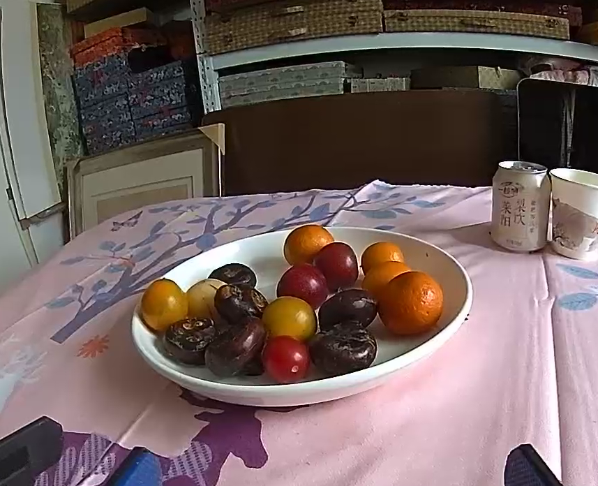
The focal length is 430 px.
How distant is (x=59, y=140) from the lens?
4.823 feet

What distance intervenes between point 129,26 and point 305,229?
1515mm

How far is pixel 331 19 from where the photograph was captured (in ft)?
3.696

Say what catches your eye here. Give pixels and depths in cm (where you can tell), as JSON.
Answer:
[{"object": "paper cup", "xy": [580, 214], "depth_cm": 36.2}, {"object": "white bowl", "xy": [450, 316]}, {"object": "drink can", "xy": [520, 207], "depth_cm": 39.9}]

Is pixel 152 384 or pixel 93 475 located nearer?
pixel 93 475

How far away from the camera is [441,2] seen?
1070 mm

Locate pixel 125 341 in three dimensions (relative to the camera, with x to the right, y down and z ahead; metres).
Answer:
(-0.151, 0.079, 0.343)

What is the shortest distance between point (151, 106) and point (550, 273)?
1.440m

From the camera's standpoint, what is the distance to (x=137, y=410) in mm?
258

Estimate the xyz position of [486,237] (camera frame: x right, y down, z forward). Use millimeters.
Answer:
(212, -13, 460)

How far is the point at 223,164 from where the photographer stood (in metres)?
1.330

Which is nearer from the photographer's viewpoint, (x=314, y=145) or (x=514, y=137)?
(x=514, y=137)

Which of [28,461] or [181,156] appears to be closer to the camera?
[28,461]

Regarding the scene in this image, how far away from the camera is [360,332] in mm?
260

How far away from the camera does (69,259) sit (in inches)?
22.45

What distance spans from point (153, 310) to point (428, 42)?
3.631 feet

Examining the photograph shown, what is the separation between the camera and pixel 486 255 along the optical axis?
1.359ft

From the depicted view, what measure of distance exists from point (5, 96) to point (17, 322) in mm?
1236
